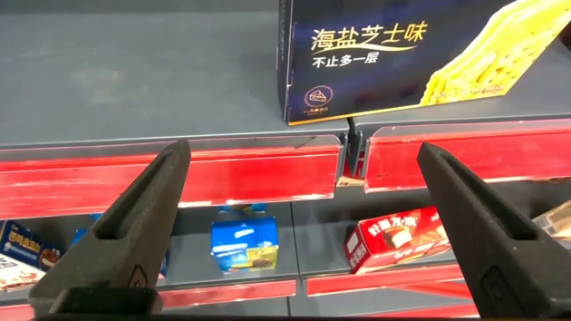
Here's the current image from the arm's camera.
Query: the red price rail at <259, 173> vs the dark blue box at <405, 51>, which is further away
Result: red price rail
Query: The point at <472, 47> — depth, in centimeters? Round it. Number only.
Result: 17
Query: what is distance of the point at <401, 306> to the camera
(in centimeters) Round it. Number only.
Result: 56
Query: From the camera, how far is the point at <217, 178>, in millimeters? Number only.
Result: 189
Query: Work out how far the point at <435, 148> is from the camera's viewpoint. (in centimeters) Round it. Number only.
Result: 12
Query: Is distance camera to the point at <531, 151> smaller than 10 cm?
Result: no
